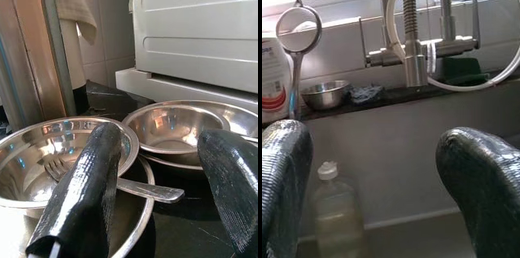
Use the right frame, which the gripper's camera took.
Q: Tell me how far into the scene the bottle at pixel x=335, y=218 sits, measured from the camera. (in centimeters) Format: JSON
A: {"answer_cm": 49.8}
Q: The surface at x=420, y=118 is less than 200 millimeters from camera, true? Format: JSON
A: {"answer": false}
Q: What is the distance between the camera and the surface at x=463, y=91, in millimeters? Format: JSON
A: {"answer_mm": 524}
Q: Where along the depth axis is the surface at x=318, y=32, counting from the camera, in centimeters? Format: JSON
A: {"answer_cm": 51.2}
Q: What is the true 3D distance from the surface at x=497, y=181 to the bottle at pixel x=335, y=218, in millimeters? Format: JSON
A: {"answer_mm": 457}
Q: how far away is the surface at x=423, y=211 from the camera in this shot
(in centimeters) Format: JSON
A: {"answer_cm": 60.3}
